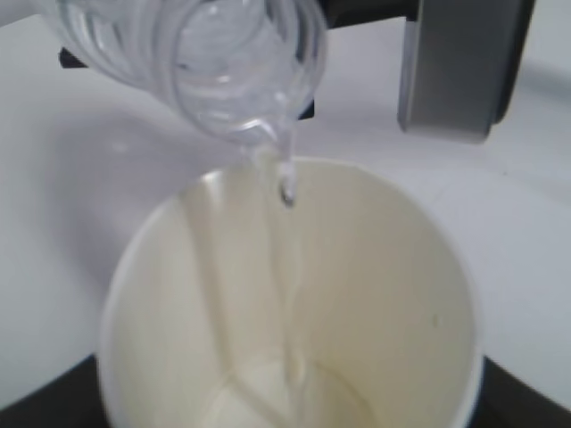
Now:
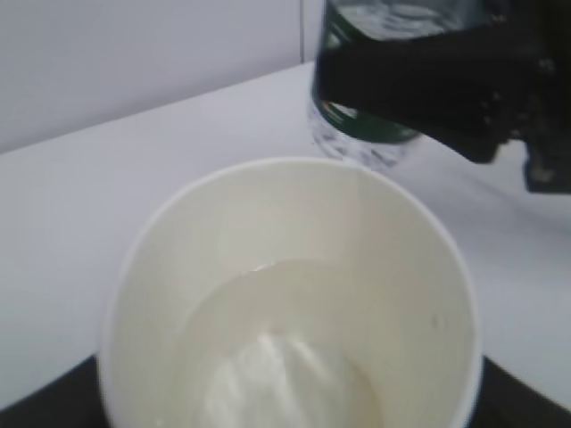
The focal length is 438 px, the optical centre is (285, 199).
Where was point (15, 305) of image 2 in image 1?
out of view
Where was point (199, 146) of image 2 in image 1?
out of view
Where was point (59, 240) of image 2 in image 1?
out of view
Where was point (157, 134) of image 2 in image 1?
out of view
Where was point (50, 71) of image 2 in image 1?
out of view
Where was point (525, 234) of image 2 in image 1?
[340, 132]
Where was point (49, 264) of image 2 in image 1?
out of view
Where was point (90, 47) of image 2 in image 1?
out of view
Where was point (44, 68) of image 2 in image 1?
out of view
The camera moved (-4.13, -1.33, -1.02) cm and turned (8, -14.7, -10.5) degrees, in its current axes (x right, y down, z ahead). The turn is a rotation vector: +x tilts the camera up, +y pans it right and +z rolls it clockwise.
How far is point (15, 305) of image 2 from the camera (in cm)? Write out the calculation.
In image 1: out of view, so can't triangulate
Estimated depth ≈ 24.3 cm
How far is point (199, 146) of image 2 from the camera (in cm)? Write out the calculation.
In image 1: out of view, so can't triangulate
Estimated depth ≈ 37.1 cm
